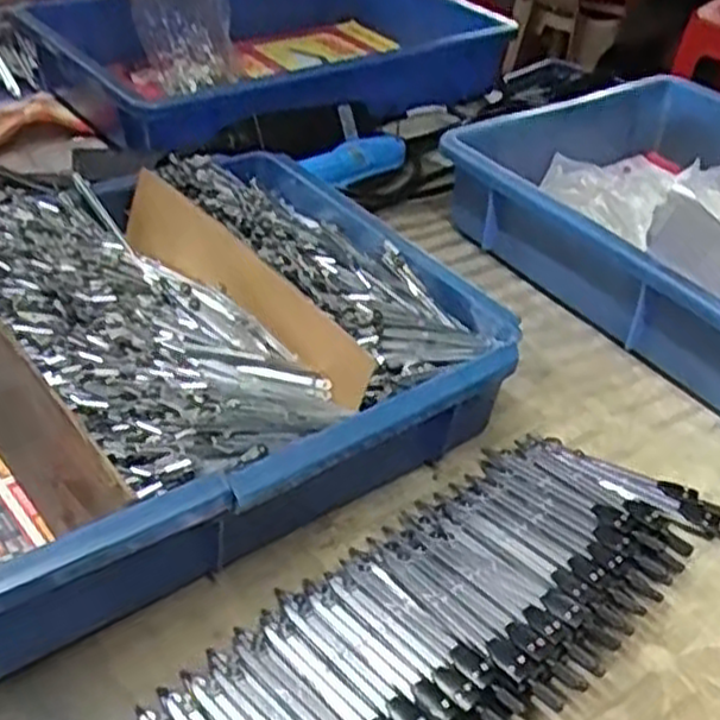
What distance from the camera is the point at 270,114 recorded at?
706 mm

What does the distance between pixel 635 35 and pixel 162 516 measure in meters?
1.73

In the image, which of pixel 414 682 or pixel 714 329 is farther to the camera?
pixel 714 329

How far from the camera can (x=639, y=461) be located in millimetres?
539

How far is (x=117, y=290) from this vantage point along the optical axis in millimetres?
472

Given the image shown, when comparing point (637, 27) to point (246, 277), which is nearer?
point (246, 277)

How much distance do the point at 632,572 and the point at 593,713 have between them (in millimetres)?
71

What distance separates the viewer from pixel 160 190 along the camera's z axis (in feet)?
1.88

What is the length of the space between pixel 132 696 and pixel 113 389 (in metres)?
0.14

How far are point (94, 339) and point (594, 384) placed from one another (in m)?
0.32

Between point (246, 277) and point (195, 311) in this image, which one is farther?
point (246, 277)

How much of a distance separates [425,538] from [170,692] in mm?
147

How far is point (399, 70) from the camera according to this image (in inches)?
31.90

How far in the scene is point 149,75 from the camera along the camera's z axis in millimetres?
865

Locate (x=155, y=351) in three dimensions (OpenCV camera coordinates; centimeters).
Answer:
(-10.1, -0.4, 44.6)

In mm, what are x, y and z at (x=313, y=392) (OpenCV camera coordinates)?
(-25, 17, 474)

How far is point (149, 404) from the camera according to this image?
43.6 centimetres

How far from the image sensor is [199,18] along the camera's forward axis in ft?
2.62

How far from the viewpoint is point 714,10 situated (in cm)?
161.7

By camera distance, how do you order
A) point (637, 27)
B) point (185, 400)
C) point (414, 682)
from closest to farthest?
point (414, 682) → point (185, 400) → point (637, 27)

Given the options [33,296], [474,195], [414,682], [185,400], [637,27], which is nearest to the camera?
[414,682]

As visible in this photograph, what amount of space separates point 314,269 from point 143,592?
204 mm

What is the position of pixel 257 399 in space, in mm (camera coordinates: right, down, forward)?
(-50, 19, 441)
